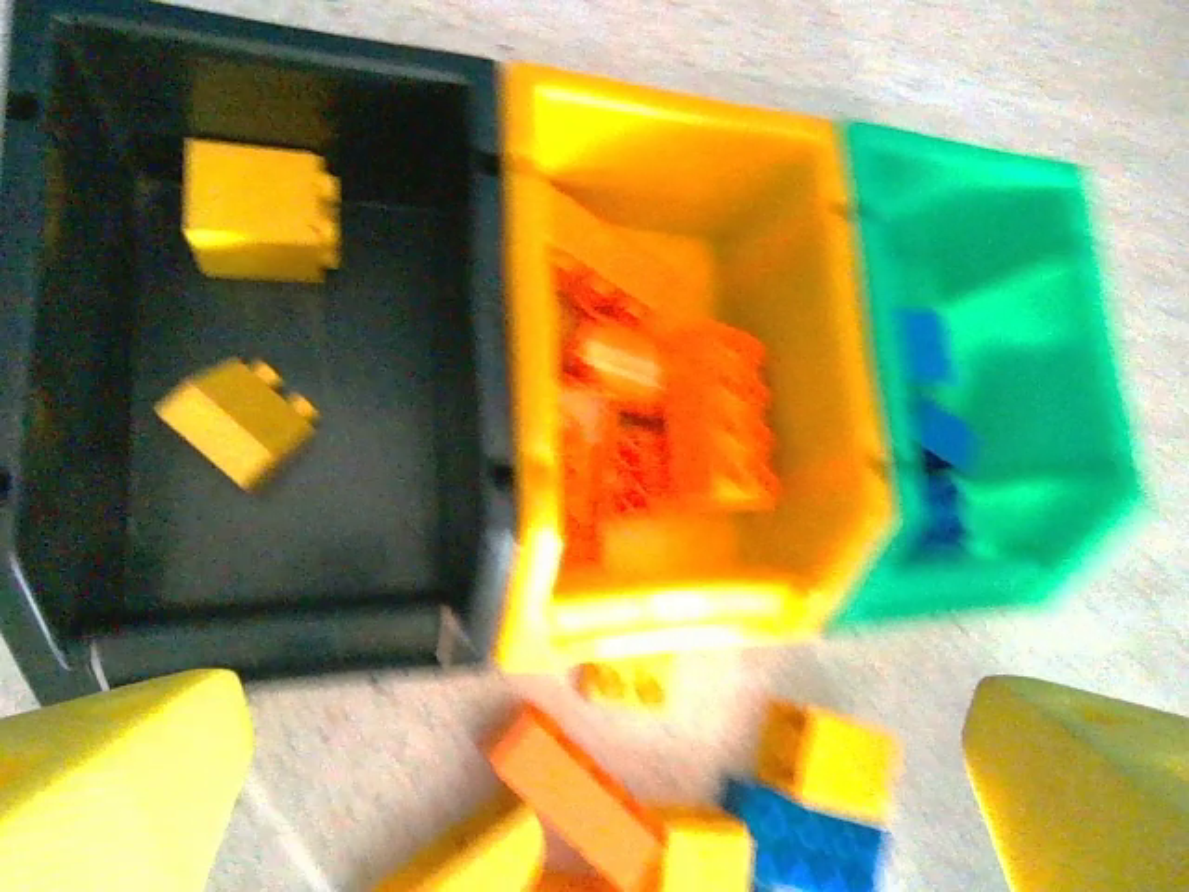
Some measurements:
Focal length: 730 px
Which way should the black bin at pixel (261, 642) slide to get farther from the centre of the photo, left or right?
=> left
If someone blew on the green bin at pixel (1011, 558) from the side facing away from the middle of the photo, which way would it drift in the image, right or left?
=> left
